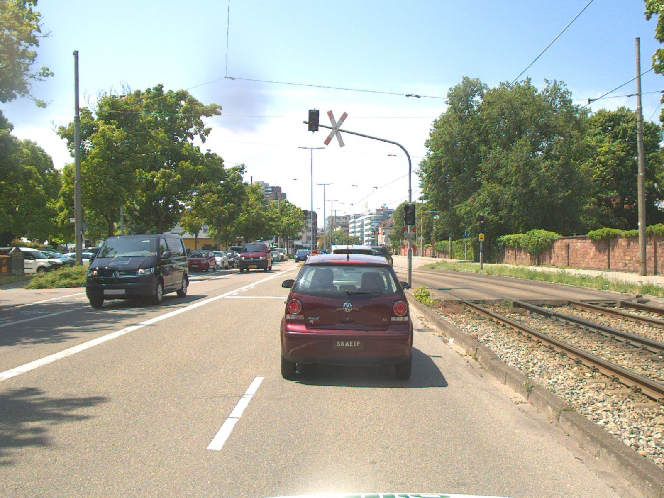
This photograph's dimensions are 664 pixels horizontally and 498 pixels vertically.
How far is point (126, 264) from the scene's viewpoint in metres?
18.9

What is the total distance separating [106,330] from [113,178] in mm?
25454

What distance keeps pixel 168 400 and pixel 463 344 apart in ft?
18.9

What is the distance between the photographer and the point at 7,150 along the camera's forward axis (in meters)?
33.3

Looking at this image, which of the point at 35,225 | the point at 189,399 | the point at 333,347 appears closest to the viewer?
the point at 189,399

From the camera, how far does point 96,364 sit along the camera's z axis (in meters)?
9.00

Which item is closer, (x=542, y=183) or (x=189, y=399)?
(x=189, y=399)

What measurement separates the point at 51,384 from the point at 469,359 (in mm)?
5638

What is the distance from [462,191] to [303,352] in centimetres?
6241

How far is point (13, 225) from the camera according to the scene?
234ft

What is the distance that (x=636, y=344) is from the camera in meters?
11.0

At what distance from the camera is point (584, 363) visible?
9.17 m

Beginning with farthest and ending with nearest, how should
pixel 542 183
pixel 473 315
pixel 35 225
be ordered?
1. pixel 35 225
2. pixel 542 183
3. pixel 473 315

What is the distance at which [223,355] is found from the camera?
9.75 m

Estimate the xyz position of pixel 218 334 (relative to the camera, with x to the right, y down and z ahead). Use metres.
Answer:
(-2.03, 1.46, 12.12)

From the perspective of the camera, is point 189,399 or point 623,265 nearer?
point 189,399

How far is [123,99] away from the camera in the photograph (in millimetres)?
35845

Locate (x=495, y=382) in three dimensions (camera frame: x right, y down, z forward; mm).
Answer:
(2030, 1578, 8253)

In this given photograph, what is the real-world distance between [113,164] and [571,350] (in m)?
29.5

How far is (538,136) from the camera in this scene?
65367mm

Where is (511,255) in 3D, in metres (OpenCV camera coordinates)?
(16.00, 0.51, 59.30)

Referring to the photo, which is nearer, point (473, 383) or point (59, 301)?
point (473, 383)

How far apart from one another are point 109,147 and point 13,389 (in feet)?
95.9
